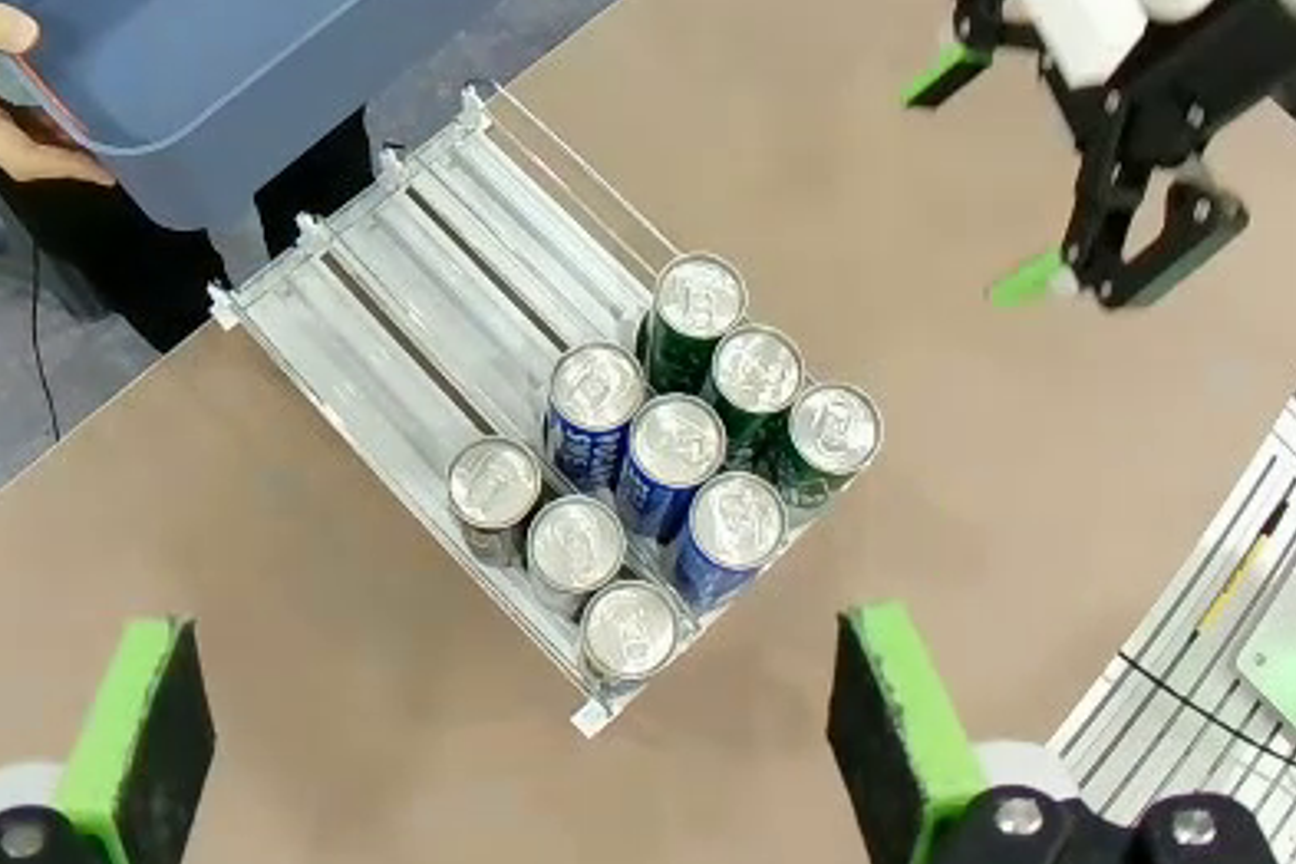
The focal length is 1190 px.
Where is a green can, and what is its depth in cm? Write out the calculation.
Pixel: (756, 377)
Edges: (709, 375), (784, 416)
Span in pixels = sqrt((784 - 709)^2 + (416 - 375)^2) = 85 px
Real span: about 4.7 cm
Distance = focal length * real span / span in pixels = 1190 * 4.7 / 85 = 65.8 cm
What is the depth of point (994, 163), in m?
0.851
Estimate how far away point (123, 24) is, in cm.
62.0
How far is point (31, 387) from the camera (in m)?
1.696
